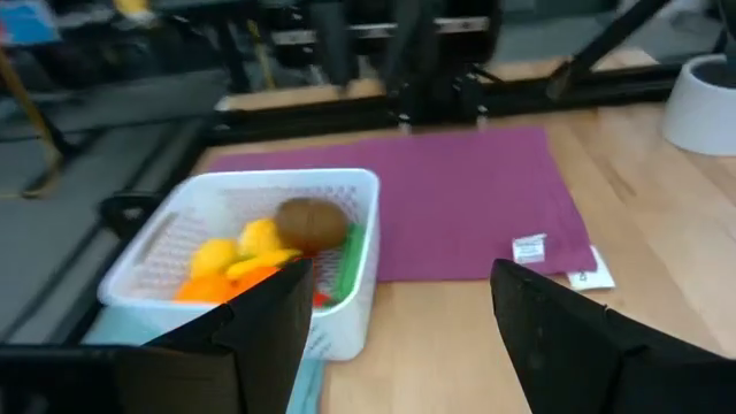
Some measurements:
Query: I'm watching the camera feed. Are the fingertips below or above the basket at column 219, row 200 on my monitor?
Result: below
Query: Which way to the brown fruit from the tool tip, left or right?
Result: left
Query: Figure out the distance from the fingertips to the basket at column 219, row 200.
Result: 12 in
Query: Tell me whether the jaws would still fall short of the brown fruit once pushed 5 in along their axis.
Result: yes
